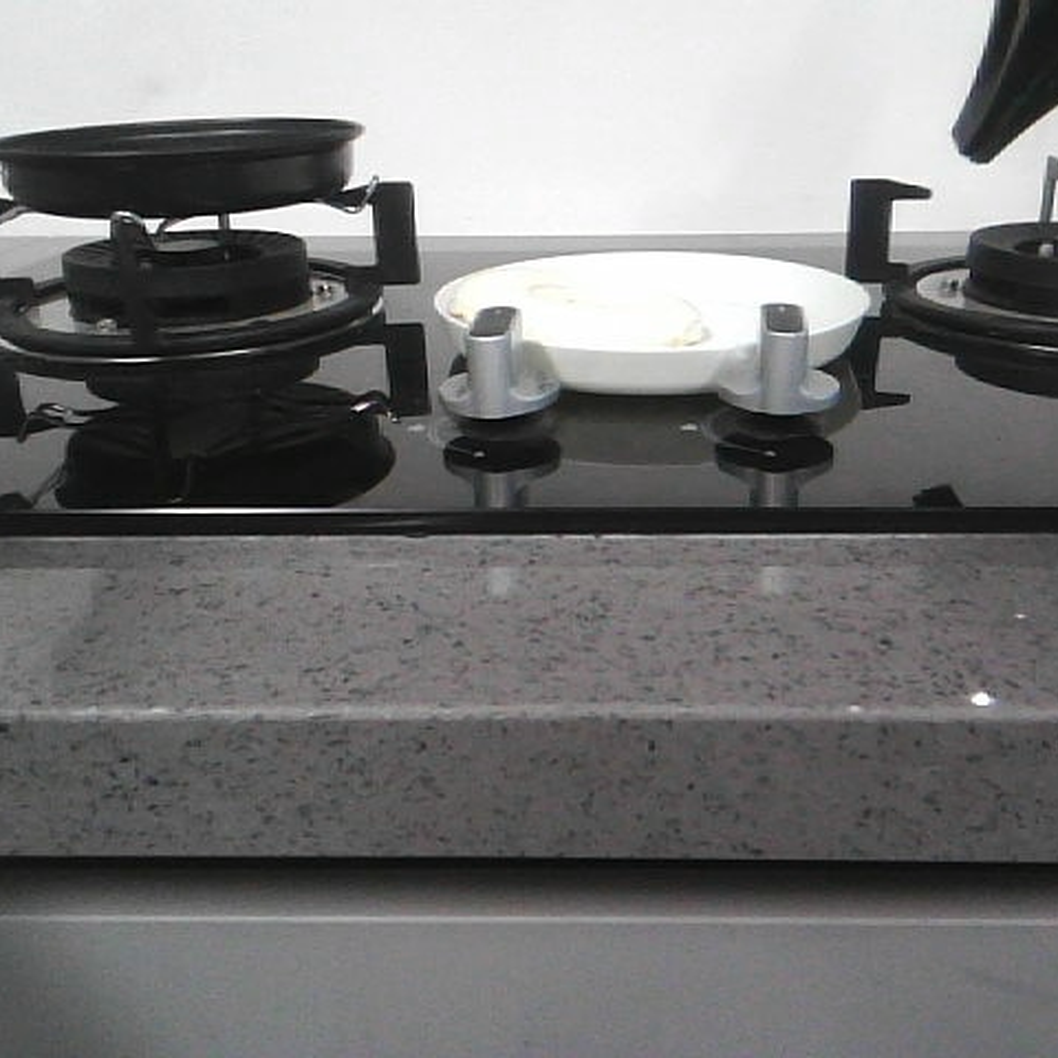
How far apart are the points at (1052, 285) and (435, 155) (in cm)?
46.2
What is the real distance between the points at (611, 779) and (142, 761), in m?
0.103
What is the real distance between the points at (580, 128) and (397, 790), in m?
0.621
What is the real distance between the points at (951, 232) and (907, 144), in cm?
7.0
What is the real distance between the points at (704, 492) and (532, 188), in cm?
26.5
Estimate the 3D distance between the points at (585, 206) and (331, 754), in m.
0.612
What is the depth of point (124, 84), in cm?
75.8
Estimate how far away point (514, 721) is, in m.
0.233
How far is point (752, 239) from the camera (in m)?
0.784
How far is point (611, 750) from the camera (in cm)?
23.6
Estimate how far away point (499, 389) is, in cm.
34.8
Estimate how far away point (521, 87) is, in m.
0.751
